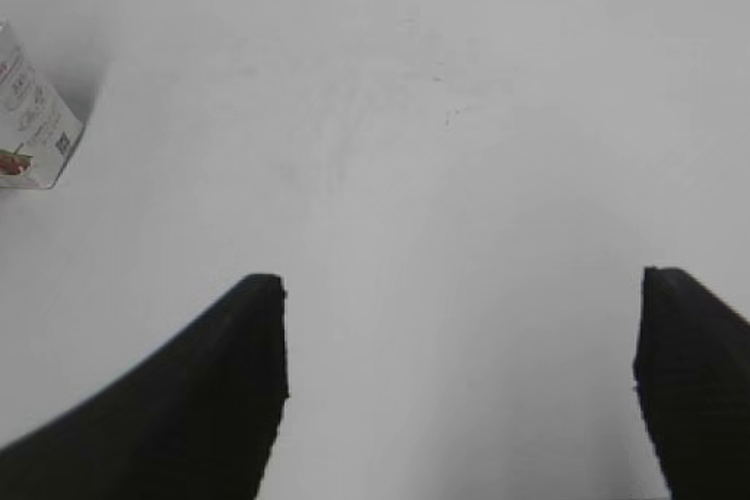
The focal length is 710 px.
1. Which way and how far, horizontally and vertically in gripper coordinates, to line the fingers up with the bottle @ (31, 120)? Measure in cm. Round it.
24 cm left / 7 cm down
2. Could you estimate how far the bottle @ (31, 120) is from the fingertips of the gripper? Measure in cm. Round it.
~39 cm
